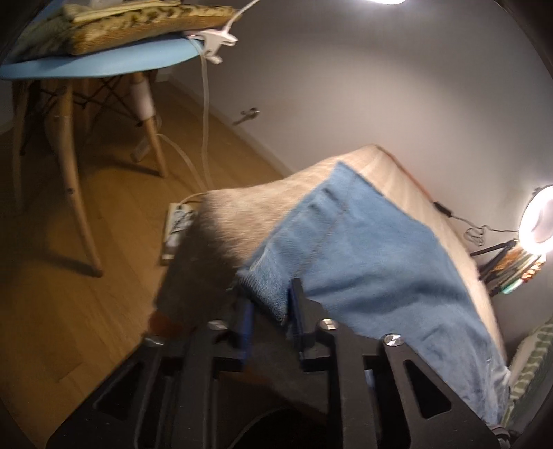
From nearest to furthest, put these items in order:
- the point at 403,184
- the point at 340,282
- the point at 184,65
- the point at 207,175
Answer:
the point at 340,282 < the point at 403,184 < the point at 207,175 < the point at 184,65

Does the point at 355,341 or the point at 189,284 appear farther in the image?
the point at 189,284

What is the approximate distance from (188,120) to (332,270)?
2.646ft

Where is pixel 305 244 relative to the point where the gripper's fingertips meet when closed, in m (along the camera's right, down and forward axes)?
(0.021, -0.025, 0.007)

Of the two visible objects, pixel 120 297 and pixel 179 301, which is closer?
pixel 179 301

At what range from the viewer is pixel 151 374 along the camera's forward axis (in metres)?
0.046

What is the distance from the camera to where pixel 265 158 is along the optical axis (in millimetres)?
757

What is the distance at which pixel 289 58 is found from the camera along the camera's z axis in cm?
53.5

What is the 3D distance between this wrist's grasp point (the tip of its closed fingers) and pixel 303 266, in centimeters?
2.2

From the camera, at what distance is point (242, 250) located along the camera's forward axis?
0.124 metres

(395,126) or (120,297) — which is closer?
(120,297)

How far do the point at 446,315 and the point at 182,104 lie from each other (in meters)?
1.051

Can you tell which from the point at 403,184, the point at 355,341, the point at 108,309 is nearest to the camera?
the point at 355,341

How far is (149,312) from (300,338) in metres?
0.357

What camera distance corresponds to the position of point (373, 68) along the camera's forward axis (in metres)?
0.422

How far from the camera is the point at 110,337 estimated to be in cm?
25.1

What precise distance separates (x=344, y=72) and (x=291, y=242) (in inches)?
23.94

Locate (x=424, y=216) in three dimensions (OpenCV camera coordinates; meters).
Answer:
(0.302, -0.025, 0.350)

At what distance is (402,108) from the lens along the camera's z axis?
43.6 cm

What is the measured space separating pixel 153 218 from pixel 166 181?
127mm

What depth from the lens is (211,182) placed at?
0.572 meters

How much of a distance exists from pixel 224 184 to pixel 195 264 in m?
0.489

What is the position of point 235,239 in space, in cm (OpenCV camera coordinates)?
(-2.3, 0.7, 12.6)

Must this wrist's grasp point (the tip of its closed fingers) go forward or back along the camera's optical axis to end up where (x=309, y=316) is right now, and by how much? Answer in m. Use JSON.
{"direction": "back", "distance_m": 0.050}

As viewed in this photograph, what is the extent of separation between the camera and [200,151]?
0.628 m

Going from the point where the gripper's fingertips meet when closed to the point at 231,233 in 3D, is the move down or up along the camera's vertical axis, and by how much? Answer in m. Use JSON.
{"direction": "up", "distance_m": 0.032}

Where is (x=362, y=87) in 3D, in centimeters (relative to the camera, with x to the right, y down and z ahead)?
(25.3, -40.3, 47.2)
